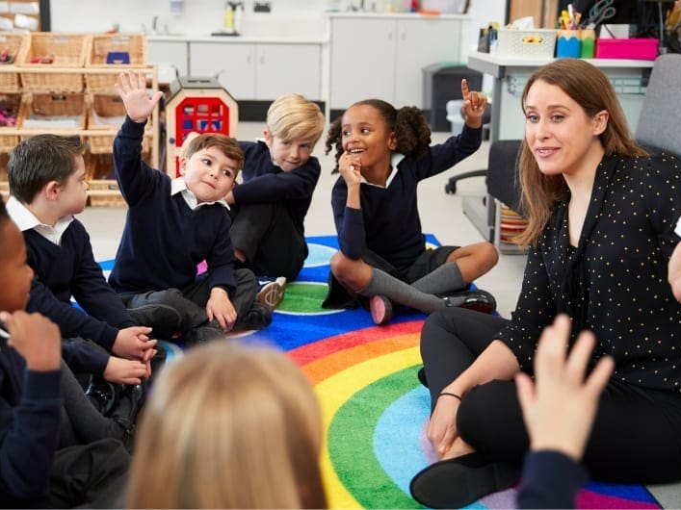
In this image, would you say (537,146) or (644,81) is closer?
(537,146)

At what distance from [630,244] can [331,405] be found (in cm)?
81

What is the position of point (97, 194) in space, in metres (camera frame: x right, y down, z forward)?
(-1.12, -0.28, 4.44)

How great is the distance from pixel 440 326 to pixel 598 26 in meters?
2.52

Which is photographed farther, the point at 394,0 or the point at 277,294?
the point at 394,0

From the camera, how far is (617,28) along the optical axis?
4605mm

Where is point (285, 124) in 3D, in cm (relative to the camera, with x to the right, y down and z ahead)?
(-18, -42, 314)

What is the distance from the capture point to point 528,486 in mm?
951

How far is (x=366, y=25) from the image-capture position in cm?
726

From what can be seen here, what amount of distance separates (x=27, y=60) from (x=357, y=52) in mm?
3253

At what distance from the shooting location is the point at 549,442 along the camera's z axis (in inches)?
37.3

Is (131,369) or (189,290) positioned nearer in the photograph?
(131,369)

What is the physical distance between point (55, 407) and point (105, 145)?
329cm

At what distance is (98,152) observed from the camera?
14.5ft

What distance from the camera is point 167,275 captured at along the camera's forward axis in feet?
9.03

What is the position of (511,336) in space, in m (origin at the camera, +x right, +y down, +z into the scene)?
(0.37, 0.17, 2.07)

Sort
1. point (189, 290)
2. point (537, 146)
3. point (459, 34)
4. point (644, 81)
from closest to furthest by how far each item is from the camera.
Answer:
1. point (537, 146)
2. point (189, 290)
3. point (644, 81)
4. point (459, 34)

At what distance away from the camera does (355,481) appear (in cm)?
190

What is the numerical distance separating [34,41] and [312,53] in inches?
120

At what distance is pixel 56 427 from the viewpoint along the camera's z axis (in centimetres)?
130

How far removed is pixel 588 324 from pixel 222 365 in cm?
124

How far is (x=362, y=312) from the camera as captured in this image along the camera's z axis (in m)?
3.03

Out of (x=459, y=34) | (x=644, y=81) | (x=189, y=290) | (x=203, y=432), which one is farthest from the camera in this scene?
(x=459, y=34)
